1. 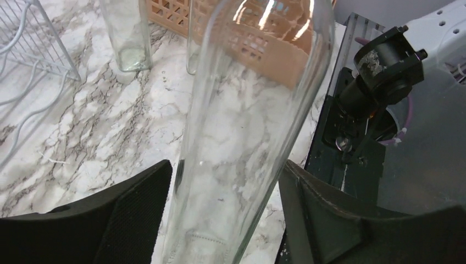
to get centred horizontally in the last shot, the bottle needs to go right.
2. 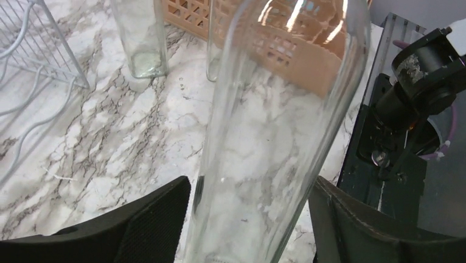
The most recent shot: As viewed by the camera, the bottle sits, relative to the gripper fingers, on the left.
